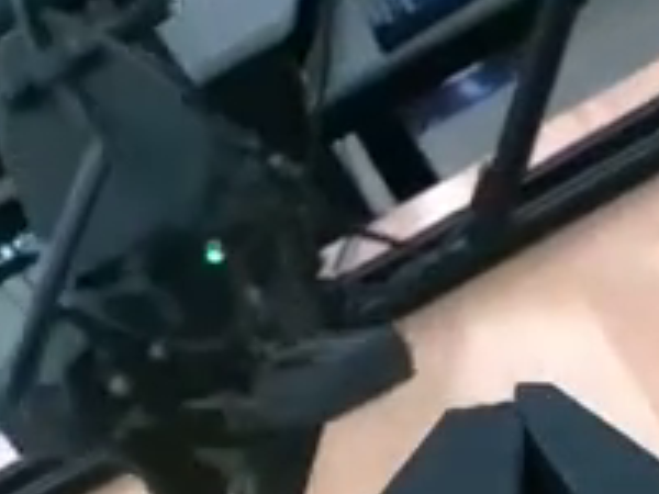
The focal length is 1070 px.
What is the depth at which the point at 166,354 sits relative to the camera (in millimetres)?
378

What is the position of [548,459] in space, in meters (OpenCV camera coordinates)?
(0.018, 0.017, 0.086)

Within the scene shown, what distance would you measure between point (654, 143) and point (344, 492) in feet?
1.054

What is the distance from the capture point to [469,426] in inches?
3.73

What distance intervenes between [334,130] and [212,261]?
73.8 cm

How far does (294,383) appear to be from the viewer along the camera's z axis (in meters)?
0.374

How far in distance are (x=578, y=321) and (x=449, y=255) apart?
132mm

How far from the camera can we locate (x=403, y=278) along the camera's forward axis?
2.479 ft

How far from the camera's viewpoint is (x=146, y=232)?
34.9 cm

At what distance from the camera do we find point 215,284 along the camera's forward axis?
0.377 m

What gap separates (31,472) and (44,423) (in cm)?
47.6

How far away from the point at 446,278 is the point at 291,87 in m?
0.421

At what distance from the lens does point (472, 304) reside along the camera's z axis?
2.355 feet

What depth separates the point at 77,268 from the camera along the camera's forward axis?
349 millimetres

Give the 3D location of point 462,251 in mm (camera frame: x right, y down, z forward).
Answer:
(94, 3, 738)

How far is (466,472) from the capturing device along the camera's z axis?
83 mm

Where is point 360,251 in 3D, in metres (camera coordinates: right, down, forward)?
(0.026, 0.004, 0.824)
